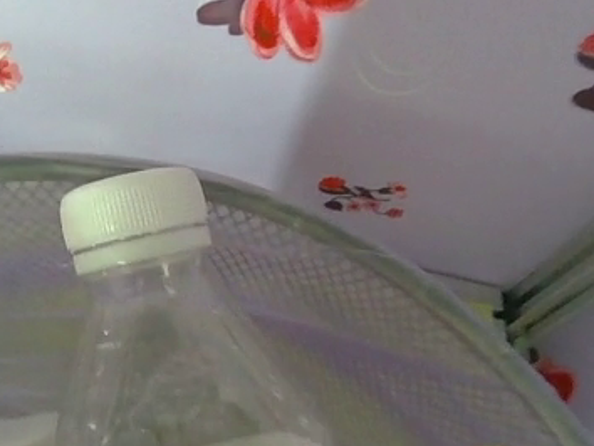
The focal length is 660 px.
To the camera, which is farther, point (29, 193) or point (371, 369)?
point (371, 369)

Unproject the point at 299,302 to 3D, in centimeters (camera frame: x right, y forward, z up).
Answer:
(0.0, 18.3, -2.2)

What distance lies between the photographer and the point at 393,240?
518 mm

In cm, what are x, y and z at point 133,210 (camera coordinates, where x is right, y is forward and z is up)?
(-3.4, 13.5, 0.3)

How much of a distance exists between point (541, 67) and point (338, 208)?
0.572 feet

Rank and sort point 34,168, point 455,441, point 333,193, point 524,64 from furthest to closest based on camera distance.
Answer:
1. point 333,193
2. point 524,64
3. point 455,441
4. point 34,168

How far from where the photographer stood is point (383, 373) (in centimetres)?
18.9

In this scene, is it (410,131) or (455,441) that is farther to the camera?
(410,131)

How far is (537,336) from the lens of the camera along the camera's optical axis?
1.837 feet

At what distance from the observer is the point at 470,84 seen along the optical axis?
388 mm

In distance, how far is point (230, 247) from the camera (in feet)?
0.57

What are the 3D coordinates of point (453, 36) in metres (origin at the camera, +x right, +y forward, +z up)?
(0.084, 0.361, 0.101)

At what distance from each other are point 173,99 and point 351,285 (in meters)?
0.27

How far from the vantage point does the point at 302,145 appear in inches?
17.26

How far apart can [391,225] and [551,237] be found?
0.12 metres

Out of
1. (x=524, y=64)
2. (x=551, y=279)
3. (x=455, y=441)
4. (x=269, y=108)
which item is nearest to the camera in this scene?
(x=455, y=441)

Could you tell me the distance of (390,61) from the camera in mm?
377

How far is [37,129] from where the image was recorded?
44.0 cm

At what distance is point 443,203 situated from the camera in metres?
0.48

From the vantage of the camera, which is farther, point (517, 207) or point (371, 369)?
point (517, 207)

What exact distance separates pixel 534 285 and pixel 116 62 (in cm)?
36.8

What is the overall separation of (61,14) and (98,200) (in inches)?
10.57

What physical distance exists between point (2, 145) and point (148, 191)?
0.37 m
